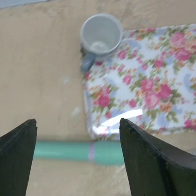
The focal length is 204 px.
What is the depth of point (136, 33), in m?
0.42
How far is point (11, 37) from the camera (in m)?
0.43
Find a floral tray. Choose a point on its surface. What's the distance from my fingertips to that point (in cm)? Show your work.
Where the fingertips would meet: at (76, 134), depth ~ 14.8 cm
Floral tray: at (166, 82), depth ~ 40.7 cm
Forward = object depth - fingertip depth = 40.7 - 14.8 = 25.9 cm
Right of the fingertips ~ 17.8 cm
Down from the fingertips ~ -5.8 cm
Distance = sqrt(forward**2 + right**2 + down**2) = sqrt(25.9**2 + 17.8**2 + (-5.8)**2) = 32.0 cm
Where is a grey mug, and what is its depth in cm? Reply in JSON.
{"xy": [101, 34], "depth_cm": 33.7}
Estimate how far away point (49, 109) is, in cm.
41.0
